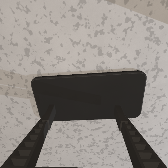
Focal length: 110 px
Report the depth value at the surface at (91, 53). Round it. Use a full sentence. In camera coordinates, the surface at (91, 53) has a depth of 15 centimeters.
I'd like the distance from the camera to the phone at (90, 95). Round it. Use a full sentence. The camera sees the phone at (90, 95) at a depth of 16 centimeters.
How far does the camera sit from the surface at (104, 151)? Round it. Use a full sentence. The camera sees the surface at (104, 151) at a depth of 22 centimeters.
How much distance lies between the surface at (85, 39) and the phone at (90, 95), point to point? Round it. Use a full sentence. The Euclidean distance from the surface at (85, 39) to the phone at (90, 95) measures 7 centimeters.
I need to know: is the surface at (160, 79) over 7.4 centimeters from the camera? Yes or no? Yes
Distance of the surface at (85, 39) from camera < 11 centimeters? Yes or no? No
